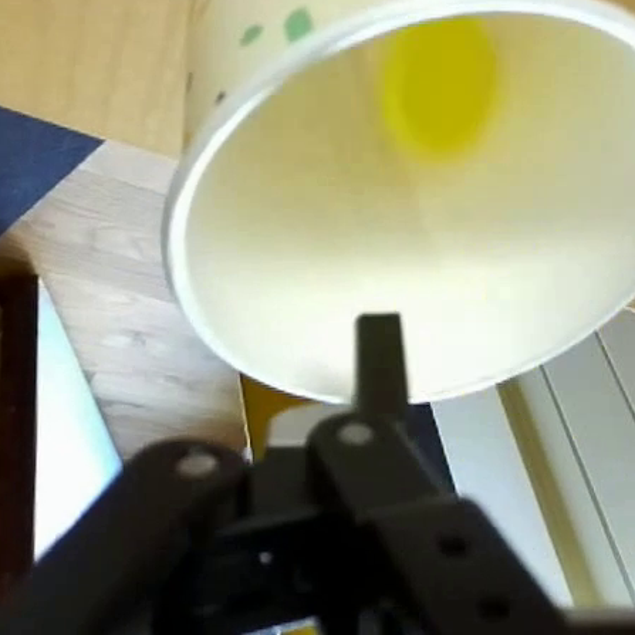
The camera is 0.221 metres above the table.
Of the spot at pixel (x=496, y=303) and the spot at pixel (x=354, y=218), the spot at pixel (x=496, y=303) is higher.
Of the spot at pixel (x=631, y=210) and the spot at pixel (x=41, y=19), the spot at pixel (x=41, y=19) is lower.
